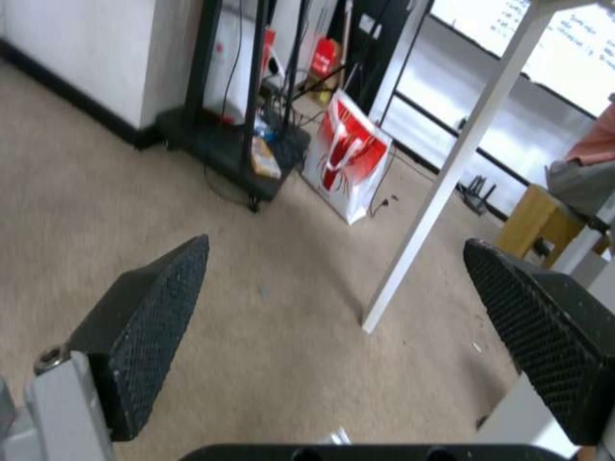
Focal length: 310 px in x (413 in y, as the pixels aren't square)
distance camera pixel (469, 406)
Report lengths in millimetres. 882mm
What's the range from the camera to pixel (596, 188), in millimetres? 1440mm
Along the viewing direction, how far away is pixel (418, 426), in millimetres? 737mm
